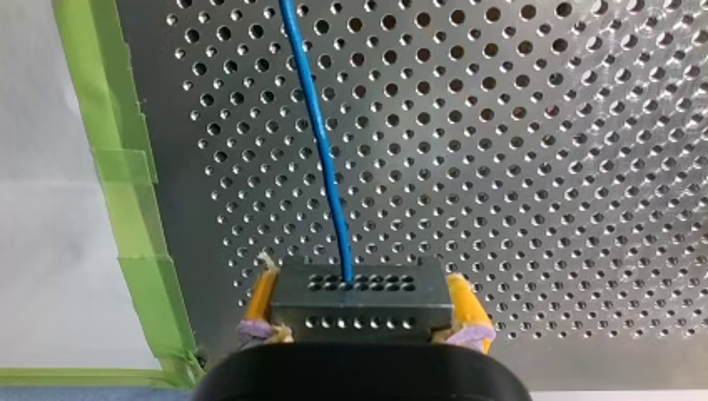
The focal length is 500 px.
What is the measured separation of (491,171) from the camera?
0.343 m

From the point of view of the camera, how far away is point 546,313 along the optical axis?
0.403 meters

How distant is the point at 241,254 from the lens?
394 mm

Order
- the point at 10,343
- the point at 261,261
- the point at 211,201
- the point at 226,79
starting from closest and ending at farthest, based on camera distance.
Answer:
the point at 226,79, the point at 211,201, the point at 261,261, the point at 10,343

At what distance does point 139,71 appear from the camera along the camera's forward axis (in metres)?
0.323

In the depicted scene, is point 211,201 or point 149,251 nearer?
point 211,201

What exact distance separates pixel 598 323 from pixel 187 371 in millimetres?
357

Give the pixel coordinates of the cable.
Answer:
(323, 142)

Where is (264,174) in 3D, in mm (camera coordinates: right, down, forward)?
(-65, -28, 355)

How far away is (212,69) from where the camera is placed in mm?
319

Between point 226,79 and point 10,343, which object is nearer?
point 226,79

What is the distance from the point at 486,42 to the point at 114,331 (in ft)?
1.260

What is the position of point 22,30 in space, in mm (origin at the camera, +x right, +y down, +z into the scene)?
(-211, -116, 317)

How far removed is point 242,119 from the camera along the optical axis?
1.099 ft

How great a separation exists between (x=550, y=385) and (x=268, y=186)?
0.300m

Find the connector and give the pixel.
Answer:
(358,293)

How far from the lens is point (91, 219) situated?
0.385m

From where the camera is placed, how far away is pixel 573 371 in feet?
1.422

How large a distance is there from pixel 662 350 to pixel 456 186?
0.766ft
